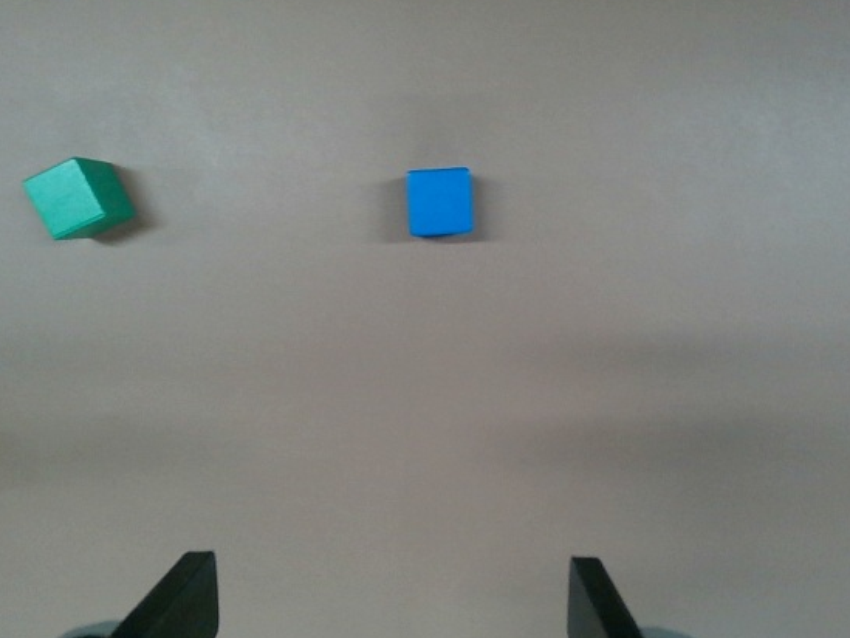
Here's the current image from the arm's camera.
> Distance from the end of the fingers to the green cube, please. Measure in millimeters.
431 mm
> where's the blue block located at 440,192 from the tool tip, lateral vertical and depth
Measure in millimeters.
15 mm right, 146 mm up, 315 mm forward
